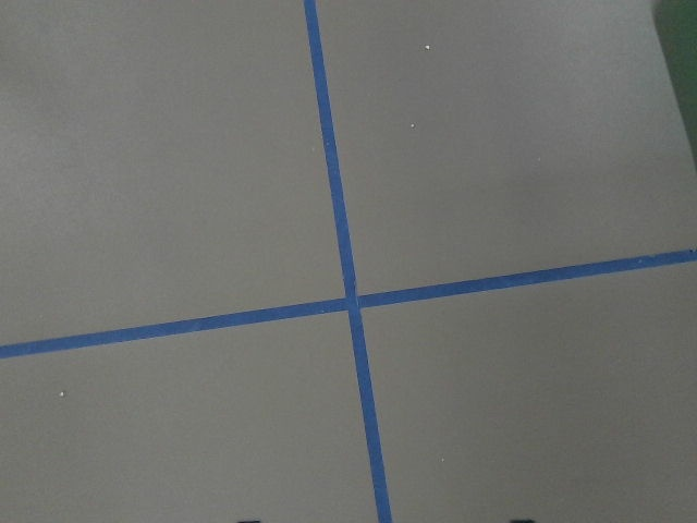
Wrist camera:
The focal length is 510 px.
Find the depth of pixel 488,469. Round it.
37cm

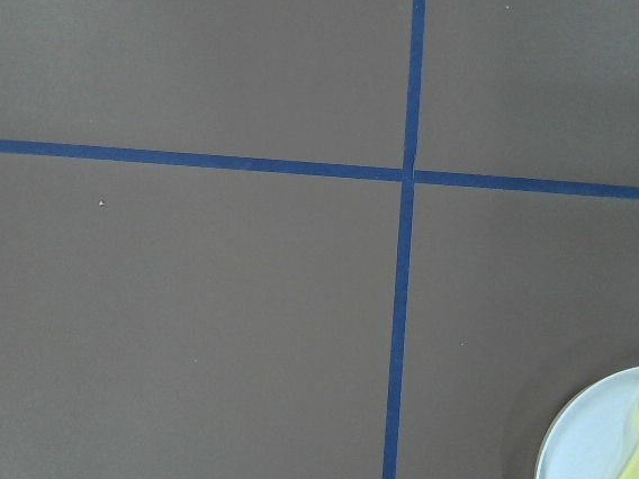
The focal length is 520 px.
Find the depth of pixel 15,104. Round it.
40cm

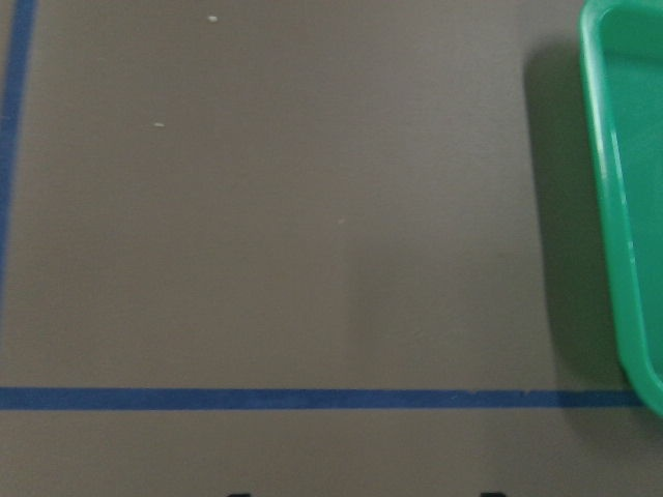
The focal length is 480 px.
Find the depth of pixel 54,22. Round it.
24cm

